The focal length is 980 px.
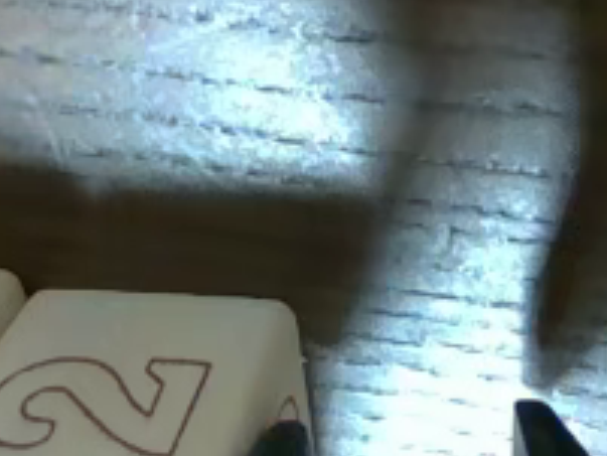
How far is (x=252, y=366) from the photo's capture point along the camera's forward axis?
9.6cm

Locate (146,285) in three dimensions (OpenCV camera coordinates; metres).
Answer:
(-0.017, 0.006, 0.107)

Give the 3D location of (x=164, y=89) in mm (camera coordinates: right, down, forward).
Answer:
(-13, -13, 93)

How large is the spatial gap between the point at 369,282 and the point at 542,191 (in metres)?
0.021

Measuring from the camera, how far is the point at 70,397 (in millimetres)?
94

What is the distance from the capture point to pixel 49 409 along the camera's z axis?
9.3 centimetres

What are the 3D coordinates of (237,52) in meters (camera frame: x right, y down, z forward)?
(-0.006, -0.016, 0.089)

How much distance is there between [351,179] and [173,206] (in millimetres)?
19

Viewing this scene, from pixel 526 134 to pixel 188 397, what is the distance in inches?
1.54

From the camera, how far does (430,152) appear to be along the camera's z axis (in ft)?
0.295

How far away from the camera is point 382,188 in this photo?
0.306ft

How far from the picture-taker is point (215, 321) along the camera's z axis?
102 mm

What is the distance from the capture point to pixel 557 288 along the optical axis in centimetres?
9.5

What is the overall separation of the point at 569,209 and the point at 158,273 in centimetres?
4.3

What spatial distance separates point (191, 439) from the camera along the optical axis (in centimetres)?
8.9

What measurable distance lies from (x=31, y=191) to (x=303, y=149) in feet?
0.099

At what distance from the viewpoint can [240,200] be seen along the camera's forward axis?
0.098 m
